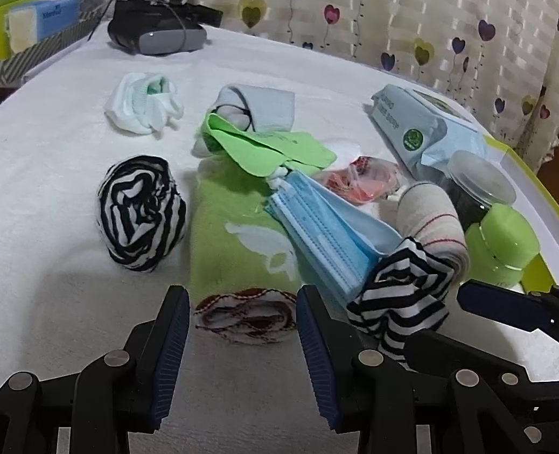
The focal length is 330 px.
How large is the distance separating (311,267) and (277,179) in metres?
0.055

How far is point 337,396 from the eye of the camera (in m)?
0.073

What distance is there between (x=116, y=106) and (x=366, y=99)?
352 millimetres

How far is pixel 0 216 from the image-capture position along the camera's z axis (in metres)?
0.159

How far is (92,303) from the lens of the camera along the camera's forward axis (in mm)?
146

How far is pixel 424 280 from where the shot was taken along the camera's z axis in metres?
0.171

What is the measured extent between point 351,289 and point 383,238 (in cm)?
3.8

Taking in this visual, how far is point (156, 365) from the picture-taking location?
0.252 feet

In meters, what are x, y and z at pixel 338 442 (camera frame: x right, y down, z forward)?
(0.030, 0.101, 0.131)

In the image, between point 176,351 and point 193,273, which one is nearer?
point 176,351

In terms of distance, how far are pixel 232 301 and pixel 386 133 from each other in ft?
0.999

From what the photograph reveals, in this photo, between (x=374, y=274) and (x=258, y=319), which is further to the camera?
(x=374, y=274)

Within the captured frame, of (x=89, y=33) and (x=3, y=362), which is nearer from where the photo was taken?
(x=3, y=362)

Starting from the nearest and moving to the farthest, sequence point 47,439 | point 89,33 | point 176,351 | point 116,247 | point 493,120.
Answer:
point 47,439 → point 176,351 → point 116,247 → point 89,33 → point 493,120

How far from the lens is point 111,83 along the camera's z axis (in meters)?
0.314

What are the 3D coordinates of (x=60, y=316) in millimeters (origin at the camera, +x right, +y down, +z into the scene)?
(-107, 47, 135)

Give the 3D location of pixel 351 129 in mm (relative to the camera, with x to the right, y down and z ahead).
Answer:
(84, -109, 360)

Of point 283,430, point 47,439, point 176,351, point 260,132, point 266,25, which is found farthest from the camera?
point 266,25

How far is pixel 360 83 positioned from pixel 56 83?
0.451m

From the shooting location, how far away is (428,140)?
29.8 centimetres

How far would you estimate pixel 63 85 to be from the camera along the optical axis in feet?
0.951

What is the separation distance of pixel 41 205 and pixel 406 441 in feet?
0.737

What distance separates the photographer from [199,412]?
12.7cm
